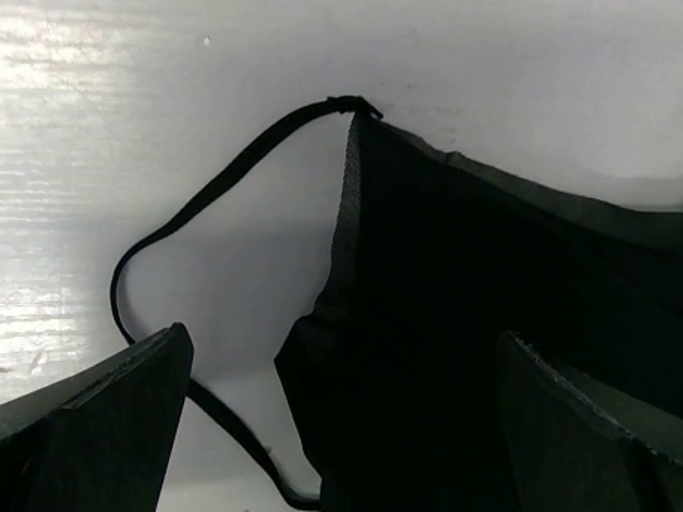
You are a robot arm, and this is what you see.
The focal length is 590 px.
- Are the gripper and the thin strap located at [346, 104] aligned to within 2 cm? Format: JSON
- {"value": false}
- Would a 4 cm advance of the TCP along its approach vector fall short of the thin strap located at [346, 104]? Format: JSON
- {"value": true}
